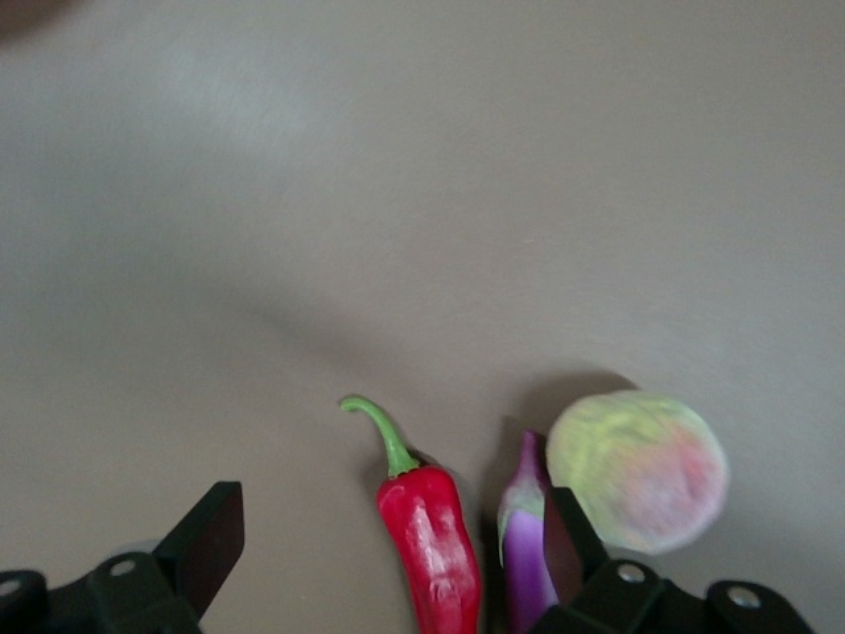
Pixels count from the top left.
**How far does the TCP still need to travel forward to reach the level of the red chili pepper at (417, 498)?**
Approximately 93 mm

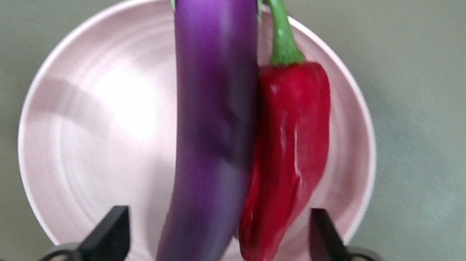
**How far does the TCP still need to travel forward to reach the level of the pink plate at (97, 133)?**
Approximately 43 mm

